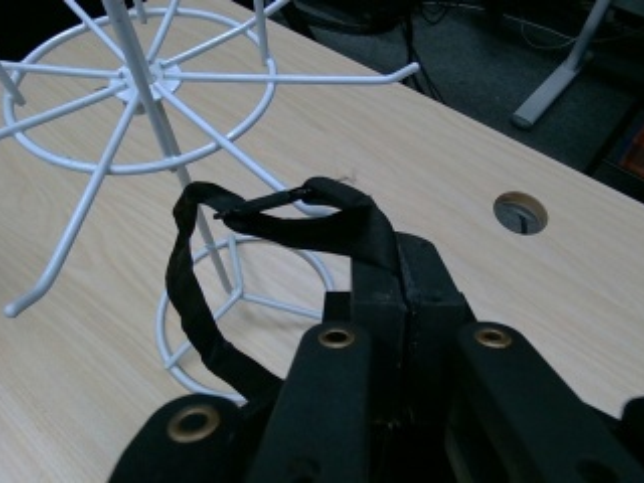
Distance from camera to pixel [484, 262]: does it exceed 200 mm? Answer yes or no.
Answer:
Yes.
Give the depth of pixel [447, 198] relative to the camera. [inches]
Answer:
~15.8 in.
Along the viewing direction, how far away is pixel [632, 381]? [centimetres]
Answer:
~30.1 cm.
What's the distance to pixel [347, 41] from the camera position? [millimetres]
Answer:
~1742 mm.
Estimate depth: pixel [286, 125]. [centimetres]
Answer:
~46.1 cm.
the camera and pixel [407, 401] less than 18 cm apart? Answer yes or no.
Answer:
Yes.
